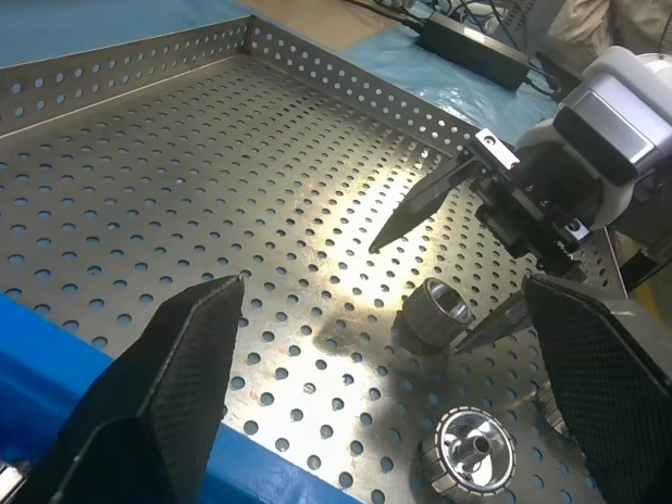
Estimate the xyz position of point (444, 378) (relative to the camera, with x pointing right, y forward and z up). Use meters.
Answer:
(0.059, 0.231, -0.069)

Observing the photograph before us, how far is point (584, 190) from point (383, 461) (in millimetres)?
154

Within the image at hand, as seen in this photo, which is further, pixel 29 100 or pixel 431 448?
pixel 29 100

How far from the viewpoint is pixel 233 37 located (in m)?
0.450

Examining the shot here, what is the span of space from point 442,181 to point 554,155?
0.058 meters

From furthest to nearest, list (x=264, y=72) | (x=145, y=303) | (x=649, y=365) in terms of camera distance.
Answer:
(x=264, y=72) > (x=145, y=303) > (x=649, y=365)

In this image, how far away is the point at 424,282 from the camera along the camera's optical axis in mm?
247

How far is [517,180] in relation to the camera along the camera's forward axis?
21.3cm

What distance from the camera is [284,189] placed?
31.1 centimetres

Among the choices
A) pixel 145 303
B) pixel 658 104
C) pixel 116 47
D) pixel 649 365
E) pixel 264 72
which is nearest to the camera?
pixel 649 365

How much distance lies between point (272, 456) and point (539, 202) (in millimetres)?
171

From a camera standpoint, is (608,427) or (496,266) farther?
(496,266)

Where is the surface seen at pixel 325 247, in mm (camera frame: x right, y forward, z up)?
(-7, 279, 3)

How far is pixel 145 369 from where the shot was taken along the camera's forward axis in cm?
6.4

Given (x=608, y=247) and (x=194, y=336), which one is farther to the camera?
(x=608, y=247)

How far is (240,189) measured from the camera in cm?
29.3

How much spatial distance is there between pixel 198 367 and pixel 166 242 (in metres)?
0.176

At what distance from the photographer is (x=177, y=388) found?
67 mm

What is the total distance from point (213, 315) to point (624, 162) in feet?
0.552

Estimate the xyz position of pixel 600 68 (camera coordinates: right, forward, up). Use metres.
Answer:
(0.106, 0.167, 0.073)

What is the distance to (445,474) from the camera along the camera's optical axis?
178 millimetres

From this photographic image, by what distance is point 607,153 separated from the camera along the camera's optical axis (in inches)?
6.70

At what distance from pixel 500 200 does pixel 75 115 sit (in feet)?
0.923
